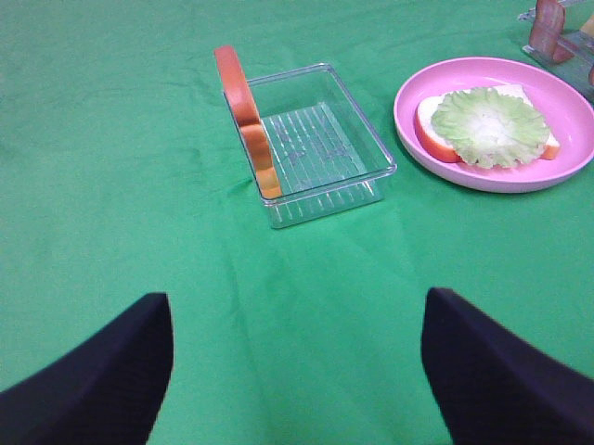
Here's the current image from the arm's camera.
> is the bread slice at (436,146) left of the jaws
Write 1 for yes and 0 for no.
0
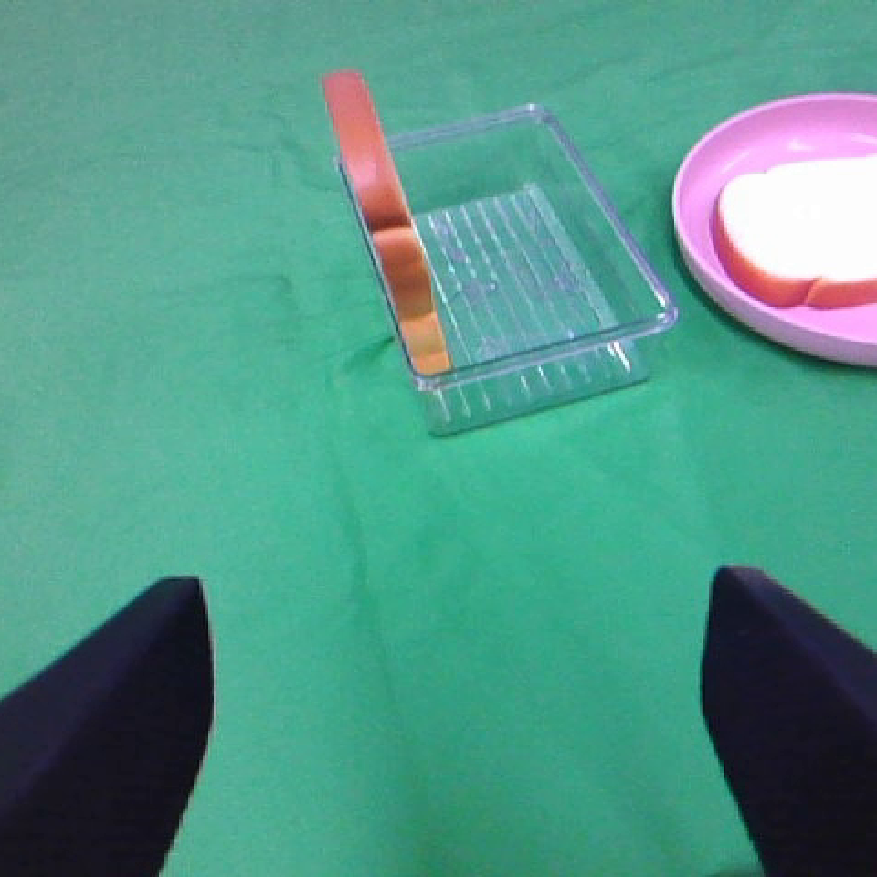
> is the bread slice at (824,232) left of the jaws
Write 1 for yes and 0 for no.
0
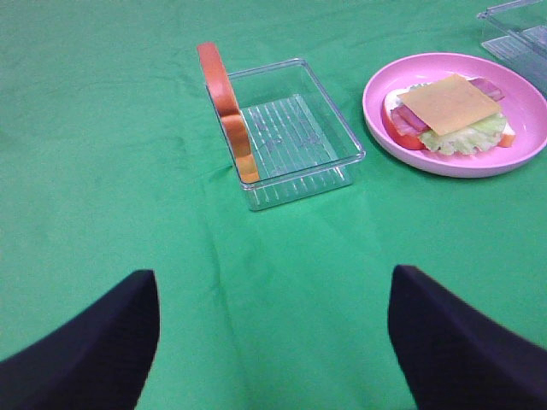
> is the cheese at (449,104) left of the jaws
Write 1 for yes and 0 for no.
0
